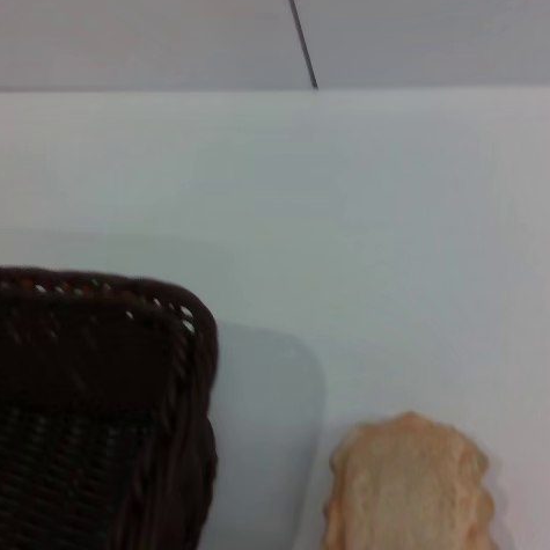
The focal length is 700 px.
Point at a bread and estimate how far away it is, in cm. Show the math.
Position in the image: (407, 485)
Opposite edges: (331, 480), (483, 480)
Apparent size = 483 − 331 = 152 px
Real size ≈ 5.8 cm
Distance = focal length × real size / apparent size = 700 × 5.8 / 152 = 26.7 cm
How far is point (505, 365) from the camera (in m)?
0.330
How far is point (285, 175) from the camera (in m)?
0.452
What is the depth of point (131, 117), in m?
0.539
